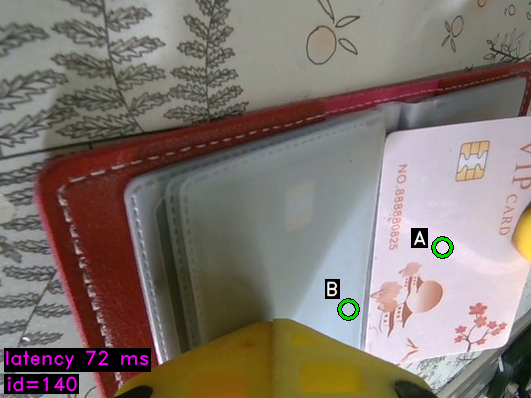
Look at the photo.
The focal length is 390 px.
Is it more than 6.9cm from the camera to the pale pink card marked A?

yes

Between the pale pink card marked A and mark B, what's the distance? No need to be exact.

3cm

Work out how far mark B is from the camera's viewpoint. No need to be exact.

11cm

